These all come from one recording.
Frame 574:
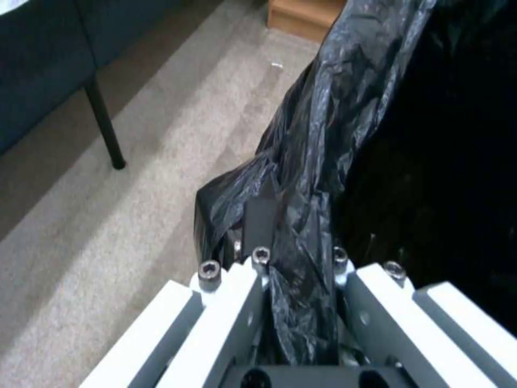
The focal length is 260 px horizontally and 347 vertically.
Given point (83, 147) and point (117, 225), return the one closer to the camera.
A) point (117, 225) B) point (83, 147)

A

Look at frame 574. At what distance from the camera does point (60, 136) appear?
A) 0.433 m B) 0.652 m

B

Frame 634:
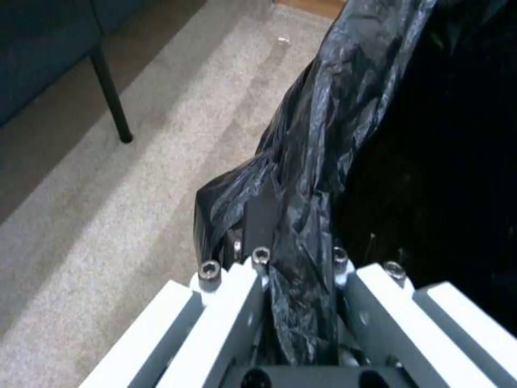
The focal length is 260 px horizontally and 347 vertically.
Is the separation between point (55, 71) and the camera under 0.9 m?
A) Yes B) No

A

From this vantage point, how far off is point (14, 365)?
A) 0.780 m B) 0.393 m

B

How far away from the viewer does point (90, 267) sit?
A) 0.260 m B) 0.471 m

B

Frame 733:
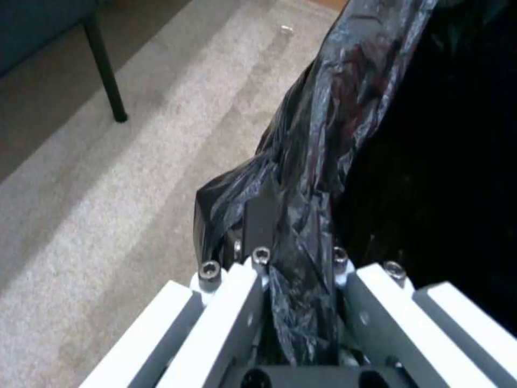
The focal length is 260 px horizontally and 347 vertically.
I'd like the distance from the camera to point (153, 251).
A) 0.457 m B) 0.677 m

A

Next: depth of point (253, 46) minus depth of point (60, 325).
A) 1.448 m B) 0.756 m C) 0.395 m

C

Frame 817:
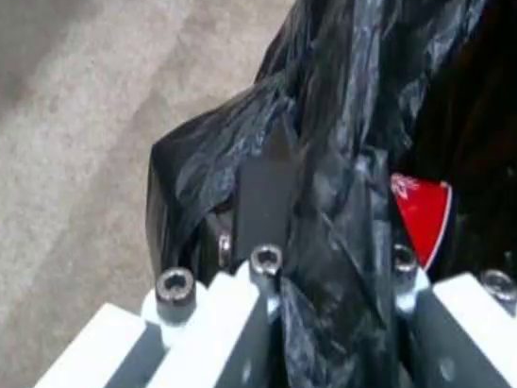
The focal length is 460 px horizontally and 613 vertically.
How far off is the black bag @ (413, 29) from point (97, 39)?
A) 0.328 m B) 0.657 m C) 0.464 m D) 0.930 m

B

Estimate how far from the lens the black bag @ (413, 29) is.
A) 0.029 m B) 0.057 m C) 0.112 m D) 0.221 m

C

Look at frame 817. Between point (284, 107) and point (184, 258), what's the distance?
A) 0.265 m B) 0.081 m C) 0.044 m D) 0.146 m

C

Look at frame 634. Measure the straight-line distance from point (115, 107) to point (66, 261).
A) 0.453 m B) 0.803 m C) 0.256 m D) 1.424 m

C

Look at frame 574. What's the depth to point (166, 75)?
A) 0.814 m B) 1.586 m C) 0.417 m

A

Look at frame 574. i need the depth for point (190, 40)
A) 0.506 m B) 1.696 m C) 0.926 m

C

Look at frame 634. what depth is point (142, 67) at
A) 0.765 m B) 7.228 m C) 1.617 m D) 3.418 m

A

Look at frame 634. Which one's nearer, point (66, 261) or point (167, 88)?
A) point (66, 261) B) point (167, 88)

A

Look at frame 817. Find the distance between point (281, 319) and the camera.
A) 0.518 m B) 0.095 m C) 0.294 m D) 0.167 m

B

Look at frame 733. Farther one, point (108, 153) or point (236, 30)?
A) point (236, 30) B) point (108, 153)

A

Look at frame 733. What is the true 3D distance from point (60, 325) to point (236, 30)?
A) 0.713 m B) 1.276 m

A

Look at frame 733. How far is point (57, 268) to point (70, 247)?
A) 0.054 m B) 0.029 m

B

